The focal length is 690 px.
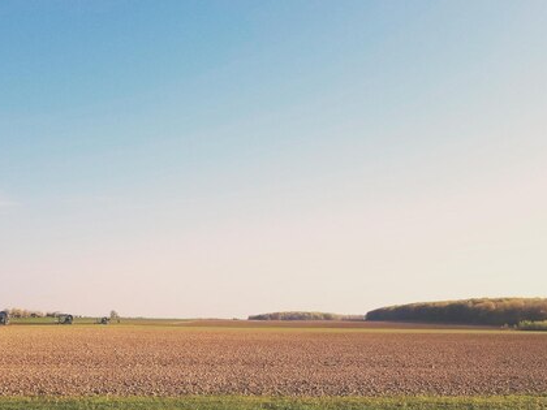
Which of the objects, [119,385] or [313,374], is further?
[313,374]

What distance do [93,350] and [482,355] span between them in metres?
32.1

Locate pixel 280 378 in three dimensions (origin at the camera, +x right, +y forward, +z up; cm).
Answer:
(37, 3795, -947)

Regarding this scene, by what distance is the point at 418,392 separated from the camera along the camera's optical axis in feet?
108

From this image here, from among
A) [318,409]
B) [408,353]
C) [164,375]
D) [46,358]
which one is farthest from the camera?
[408,353]

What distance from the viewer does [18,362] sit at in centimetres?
4477

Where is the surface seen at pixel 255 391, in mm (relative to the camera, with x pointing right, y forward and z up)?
(-818, 31631, -8507)

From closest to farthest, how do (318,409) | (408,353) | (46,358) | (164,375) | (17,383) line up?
(318,409), (17,383), (164,375), (46,358), (408,353)

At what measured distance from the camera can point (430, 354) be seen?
58363 millimetres

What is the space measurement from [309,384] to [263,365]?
455 inches

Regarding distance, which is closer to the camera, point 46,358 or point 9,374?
point 9,374

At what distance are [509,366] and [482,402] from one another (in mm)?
22233

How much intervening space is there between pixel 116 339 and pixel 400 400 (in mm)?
53466

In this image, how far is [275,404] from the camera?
26.8m

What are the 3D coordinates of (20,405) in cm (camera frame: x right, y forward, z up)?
(-931, 2495, -739)

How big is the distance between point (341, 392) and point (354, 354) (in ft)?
84.8

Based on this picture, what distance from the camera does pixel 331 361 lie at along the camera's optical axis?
50.7 m

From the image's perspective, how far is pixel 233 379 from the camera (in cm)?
3635

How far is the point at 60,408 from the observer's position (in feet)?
81.3

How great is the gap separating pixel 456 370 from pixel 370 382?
1032cm

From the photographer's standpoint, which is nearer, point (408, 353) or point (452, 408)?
point (452, 408)

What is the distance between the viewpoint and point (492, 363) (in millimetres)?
50537

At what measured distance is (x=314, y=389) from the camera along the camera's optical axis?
33031 millimetres
